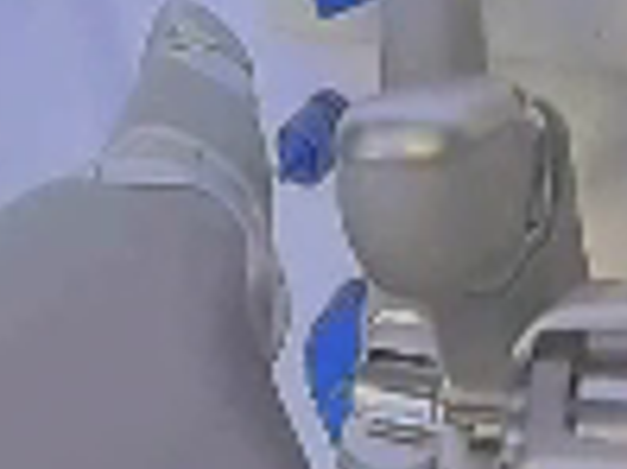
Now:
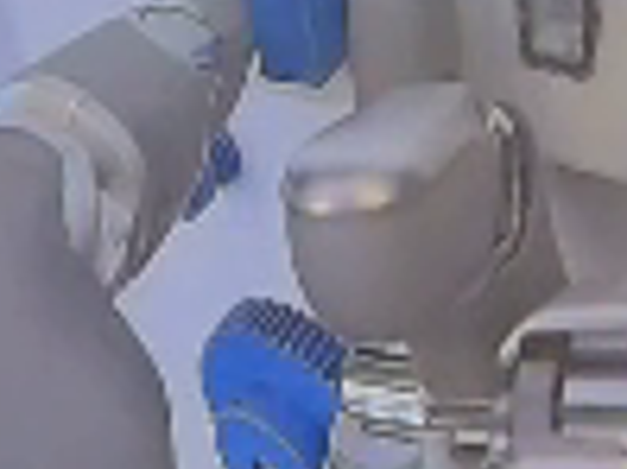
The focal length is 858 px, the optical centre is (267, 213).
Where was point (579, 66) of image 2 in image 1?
out of view
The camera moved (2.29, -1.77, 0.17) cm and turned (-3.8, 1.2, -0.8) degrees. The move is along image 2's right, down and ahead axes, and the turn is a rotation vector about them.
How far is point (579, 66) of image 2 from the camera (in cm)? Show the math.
Match in image 1: out of view, so can't triangulate
Depth ~ 11.4 cm
